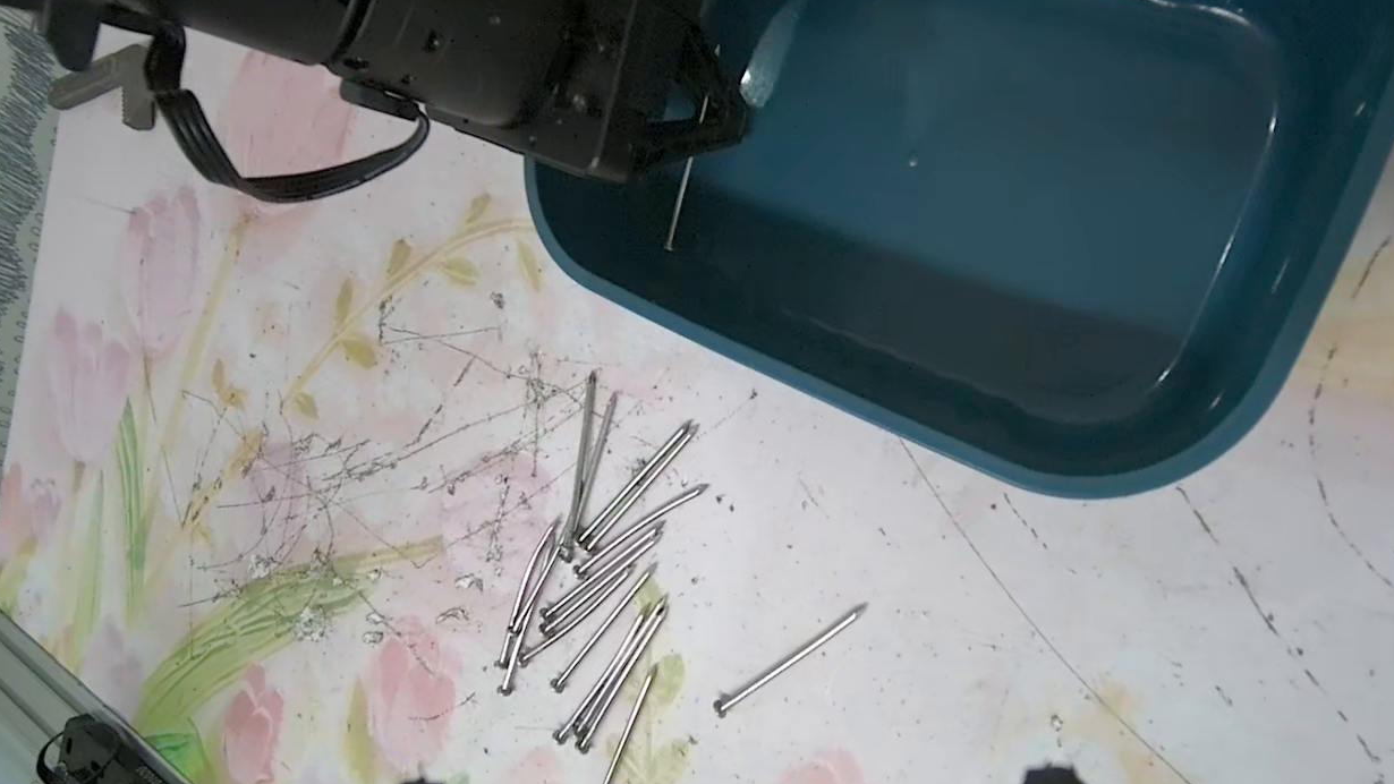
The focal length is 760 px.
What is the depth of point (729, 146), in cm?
29.9
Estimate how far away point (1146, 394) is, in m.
0.246
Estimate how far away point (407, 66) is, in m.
0.189
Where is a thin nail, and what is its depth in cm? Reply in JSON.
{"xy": [839, 627], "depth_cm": 29.0}
